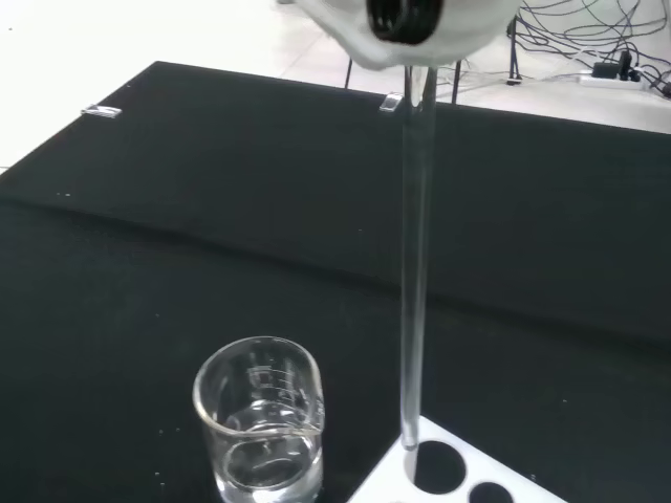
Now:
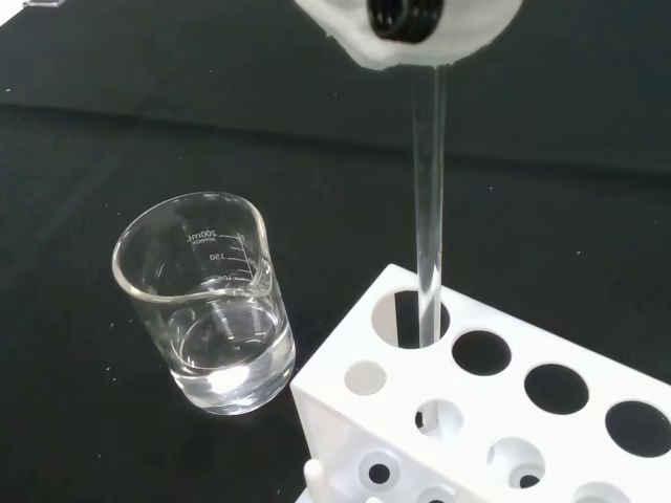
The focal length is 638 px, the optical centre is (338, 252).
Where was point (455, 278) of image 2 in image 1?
[460, 416]
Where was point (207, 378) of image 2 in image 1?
[251, 495]
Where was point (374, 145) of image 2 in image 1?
[393, 282]
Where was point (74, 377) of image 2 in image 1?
[127, 479]
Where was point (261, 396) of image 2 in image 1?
out of view
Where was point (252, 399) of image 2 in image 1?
out of view
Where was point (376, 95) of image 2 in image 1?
[396, 236]
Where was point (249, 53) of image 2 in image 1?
[285, 184]
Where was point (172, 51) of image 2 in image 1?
[218, 174]
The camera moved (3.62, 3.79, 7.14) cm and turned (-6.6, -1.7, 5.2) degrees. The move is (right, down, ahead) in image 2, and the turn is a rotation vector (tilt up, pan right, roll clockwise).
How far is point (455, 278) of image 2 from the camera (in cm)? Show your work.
Match in image 1: (460, 416)
Lens distortion: small
Corrected for the turn = (460, 416) rotated by (6.6, 1.7, -5.2) degrees = (488, 328)
Shift in y = 328 - 278 = 50 px
Pixels from centre = 328 - 252 = 76 px
Depth = (focal length · move down - pixels from centre · move ahead) / shift = (638 · 3.79 - 76 · 7.14) / 50 = (2418.02 - 542.64) / 50 = 1875.38 / 50 = 37.5 cm
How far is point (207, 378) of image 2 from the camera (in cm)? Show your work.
Match in image 1: (251, 495)
Lens distortion: small
Corrected for the turn = (251, 495) rotated by (6.6, 1.7, -5.2) degrees = (291, 419)
Shift in x = 291 - 207 = 84 px
Pixels from centre = 291 - 338 = -47 px
Depth = (focal length · move right - pixels from centre · move ahead) / shift = (638 · 3.62 - (-47) · 7.14) / 84 = (2309.56 - (-335.58)) / 84 = 2645.14 / 84 = 31.5 cm
